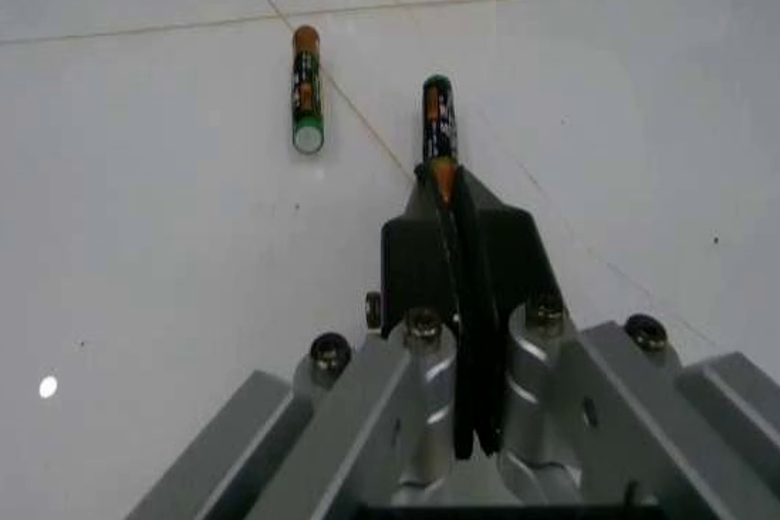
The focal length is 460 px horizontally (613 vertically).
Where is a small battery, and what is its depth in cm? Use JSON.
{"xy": [306, 41], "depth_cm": 16.5}
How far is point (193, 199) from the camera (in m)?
0.143
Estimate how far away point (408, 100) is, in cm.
16.5
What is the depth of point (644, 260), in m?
0.128
